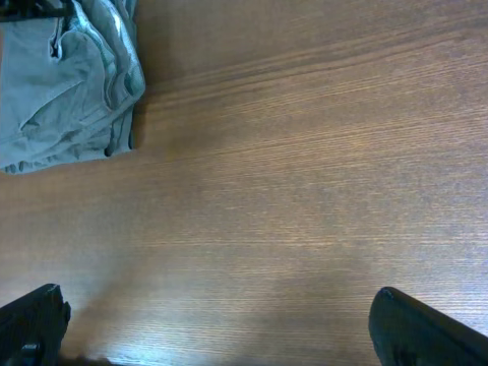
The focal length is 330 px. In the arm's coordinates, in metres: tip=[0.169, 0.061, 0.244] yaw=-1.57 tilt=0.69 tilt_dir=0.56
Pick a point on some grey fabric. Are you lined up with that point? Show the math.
Grey fabric: at (72, 85)
Spot straight below the gripper: (322, 250)
Error right in the image ≈ -0.309 m
Error up in the image ≈ 0.207 m
Image right, in the arm's axes = (cos(yaw), sin(yaw)) = (cos(-1.57), sin(-1.57)) = (0.001, -1.000)
Image up, in the arm's axes = (-sin(yaw), cos(yaw)) = (1.000, 0.001)
Move = error right × image right + error up × image up = -0.309 × (0.001, -1.000) + 0.207 × (1.000, 0.001) = (0.207, 0.309) m
Target = tip + move = (0.169, 0.061) + (0.207, 0.309) = (0.376, 0.370) m
Length of the move = √(0.207² + 0.309²) = 0.372 m
Lined up (within 0.02 m)? 0.372 ≥ 0.02, so no
